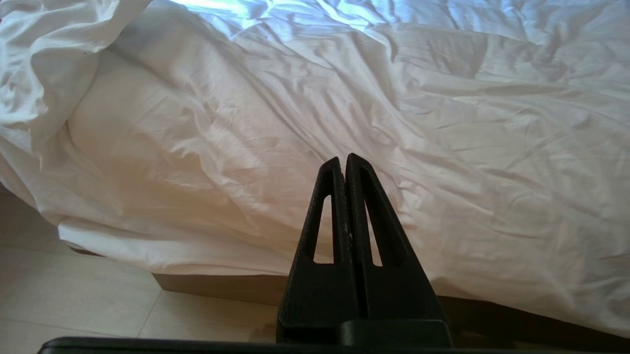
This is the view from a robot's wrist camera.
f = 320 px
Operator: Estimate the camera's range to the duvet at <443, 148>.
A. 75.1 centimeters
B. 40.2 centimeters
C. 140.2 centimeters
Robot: B.
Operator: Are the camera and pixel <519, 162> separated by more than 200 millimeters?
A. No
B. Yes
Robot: B.
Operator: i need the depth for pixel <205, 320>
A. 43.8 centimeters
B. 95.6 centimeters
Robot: B.
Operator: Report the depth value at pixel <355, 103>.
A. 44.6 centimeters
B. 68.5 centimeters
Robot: A.
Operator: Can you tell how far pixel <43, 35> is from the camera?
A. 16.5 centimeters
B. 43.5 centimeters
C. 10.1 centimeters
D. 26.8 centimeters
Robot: B.
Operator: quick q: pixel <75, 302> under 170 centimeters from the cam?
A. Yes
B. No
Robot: A.
